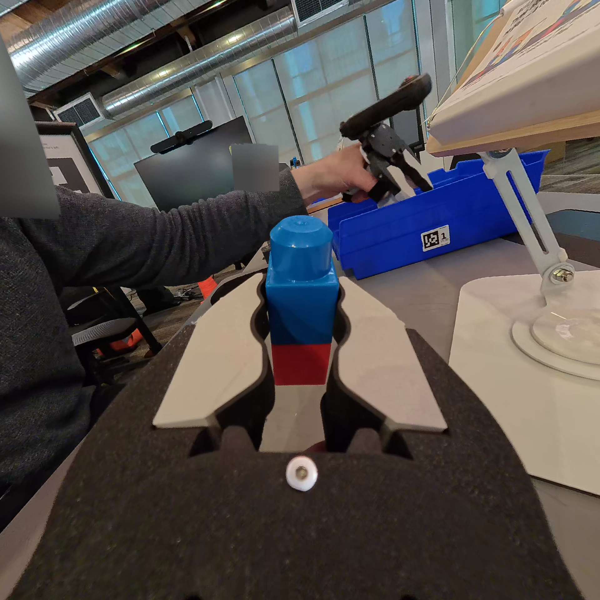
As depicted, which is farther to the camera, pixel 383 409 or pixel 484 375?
pixel 484 375

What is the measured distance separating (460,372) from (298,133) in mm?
5254

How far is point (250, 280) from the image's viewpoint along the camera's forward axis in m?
0.118

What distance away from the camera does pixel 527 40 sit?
0.505 feet

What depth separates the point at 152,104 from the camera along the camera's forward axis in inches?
165.52

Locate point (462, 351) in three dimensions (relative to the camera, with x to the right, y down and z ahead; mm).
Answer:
(138, 43, 213)

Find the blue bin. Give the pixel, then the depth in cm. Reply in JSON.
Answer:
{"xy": [406, 227], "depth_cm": 37.2}

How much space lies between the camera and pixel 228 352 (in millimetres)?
81

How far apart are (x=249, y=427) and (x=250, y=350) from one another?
0.073ft

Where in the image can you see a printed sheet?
(526, 58)

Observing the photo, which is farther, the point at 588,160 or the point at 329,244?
the point at 588,160

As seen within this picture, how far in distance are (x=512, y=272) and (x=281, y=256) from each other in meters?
0.319

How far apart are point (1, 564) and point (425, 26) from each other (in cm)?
584.8

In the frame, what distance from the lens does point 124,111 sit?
3.894 m

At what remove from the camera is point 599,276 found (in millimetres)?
236

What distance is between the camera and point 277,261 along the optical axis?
0.107 m

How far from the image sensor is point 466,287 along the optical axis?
294mm

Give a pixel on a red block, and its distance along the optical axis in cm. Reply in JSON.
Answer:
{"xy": [300, 363], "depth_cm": 13.8}

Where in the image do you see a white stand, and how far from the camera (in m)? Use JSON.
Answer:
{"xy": [519, 214], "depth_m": 0.213}

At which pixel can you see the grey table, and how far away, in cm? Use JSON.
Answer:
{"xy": [422, 292], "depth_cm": 32.2}

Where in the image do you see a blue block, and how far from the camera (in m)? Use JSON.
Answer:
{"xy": [300, 305], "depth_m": 0.113}

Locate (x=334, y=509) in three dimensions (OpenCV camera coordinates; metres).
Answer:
(0.006, 0.037, 0.045)

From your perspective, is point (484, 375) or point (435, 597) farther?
point (484, 375)
